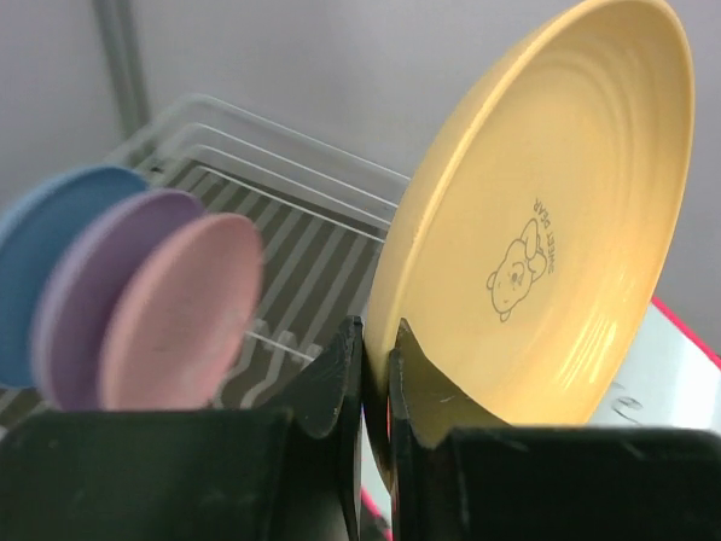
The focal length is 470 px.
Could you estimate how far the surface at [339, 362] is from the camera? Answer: 4.1 inches or so.
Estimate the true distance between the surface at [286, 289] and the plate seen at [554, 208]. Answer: Best guess: 15.7 inches.
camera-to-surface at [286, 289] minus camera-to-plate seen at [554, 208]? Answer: I'd say 14.2 inches.
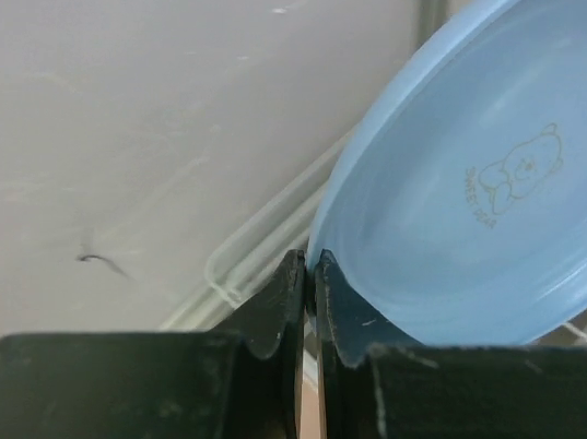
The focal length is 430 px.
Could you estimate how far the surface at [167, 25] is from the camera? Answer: 12.0 inches or so.
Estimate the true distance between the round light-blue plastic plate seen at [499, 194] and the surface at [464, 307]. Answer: Best guess: 2.5 inches.
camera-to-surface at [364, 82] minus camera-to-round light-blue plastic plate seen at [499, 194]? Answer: I'd say 13.2 inches.
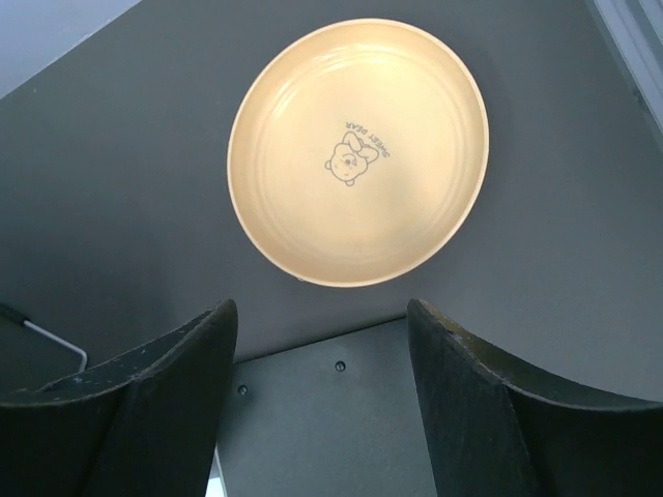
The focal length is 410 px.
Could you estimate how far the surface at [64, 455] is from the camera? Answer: 2.1 inches or so.
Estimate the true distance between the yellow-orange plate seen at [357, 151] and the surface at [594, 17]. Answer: Best guess: 7.2 inches.
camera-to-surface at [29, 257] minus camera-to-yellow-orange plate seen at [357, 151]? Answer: I'd say 4.9 inches.
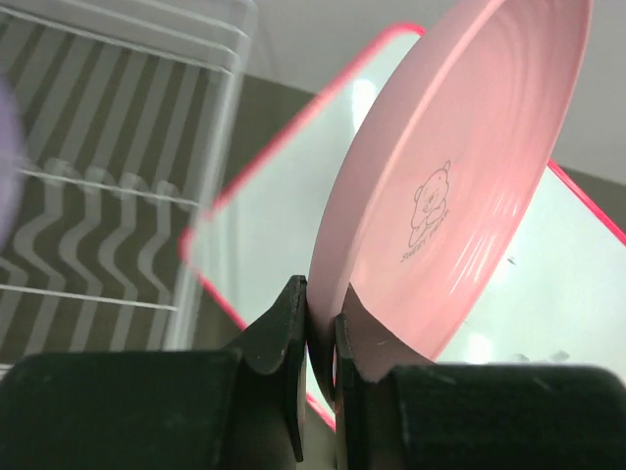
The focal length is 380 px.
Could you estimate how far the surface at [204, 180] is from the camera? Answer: 16.8 inches or so.
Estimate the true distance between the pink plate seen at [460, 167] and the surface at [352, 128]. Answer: Best guess: 6.3 inches.
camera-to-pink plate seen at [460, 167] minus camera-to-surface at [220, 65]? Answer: I'd say -12.0 inches.
